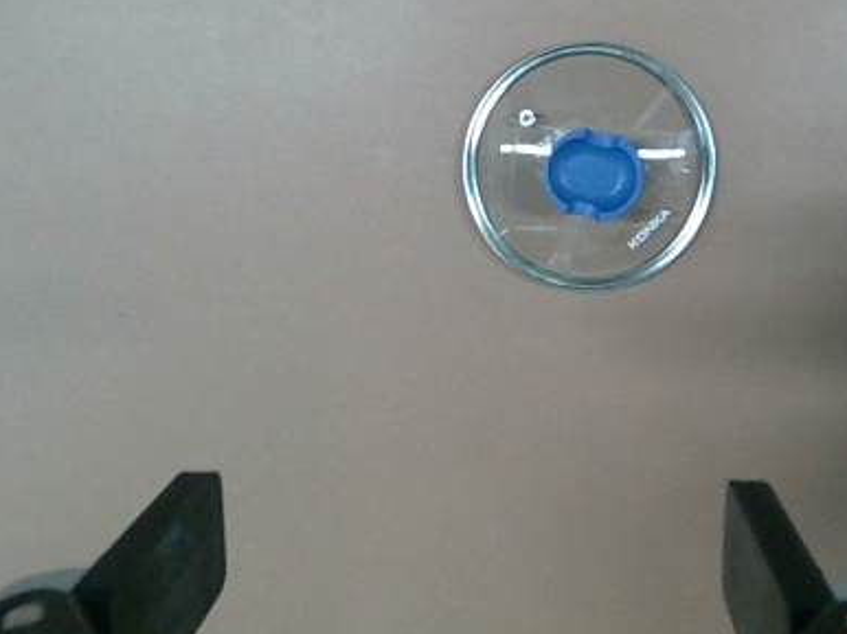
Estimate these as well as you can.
Determine if the end effector, advanced 40 in along its pointing direction, would still be short of the blue knob.
=> no
What two moves in the plane perpendicular to the gripper's axis would put the TCP in line with the blue knob?
=> Jog 2.0 in right and 2.2 in up.
